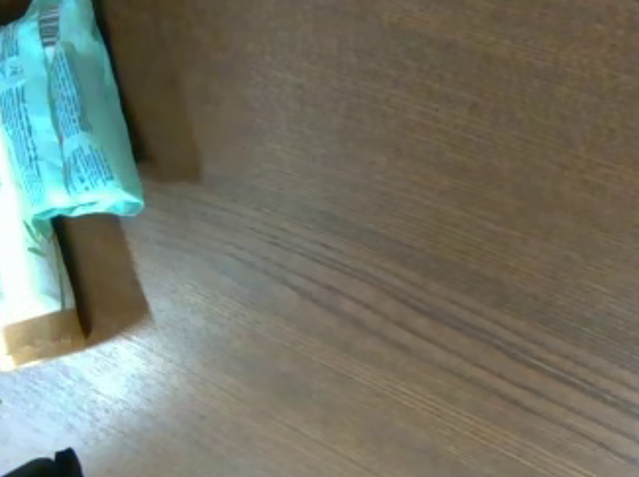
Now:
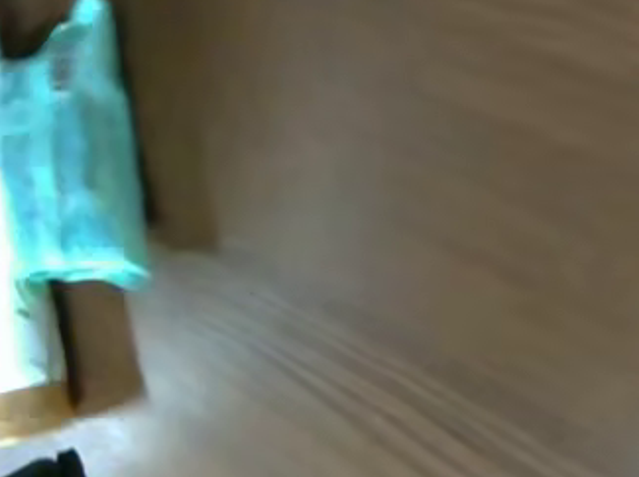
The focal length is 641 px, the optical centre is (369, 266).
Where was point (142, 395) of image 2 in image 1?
[147, 314]
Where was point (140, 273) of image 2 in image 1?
[136, 202]
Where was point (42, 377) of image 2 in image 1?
[56, 305]
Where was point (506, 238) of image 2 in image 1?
[446, 138]
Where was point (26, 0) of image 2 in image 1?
out of view
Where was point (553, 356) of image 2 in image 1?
[491, 232]
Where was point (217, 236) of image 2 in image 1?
[200, 165]
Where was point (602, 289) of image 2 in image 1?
[526, 172]
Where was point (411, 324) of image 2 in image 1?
[374, 221]
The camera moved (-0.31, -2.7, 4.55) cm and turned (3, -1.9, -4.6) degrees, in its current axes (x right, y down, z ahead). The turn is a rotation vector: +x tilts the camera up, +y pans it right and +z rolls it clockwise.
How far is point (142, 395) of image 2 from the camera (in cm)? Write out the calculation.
Same point in image 1: (147, 314)
Lens distortion: small
Without the rotation = (147, 314) rotated by (-3, 1.9, 4.6) degrees = (165, 330)
Parallax in y = 330 − 395 = -65 px
Pixels from centre = 330 − 266 = 64 px
Depth = (focal length × move down − pixels from centre × move ahead) ÷ parallax = (641 × (-2.7) − 64 × 4.55) ÷ (-65) = (-1730.7 − 291.2) ÷ (-65) = -2021.9 ÷ (-65) = 31.1 cm
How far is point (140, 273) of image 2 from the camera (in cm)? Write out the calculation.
Same point in image 1: (136, 202)
Lens distortion: small
Without the rotation = (136, 202) rotated by (-3, 1.9, 4.6) degrees = (165, 219)
Parallax in y = 219 − 273 = -54 px
Pixels from centre = 219 − 266 = -47 px
Depth = (focal length × move down − pixels from centre × move ahead) ÷ parallax = (641 × (-2.7) − (-47) × 4.55) ÷ (-54) = (-1730.7 − (-213.85)) ÷ (-54) = -1516.85 ÷ (-54) = 28.1 cm
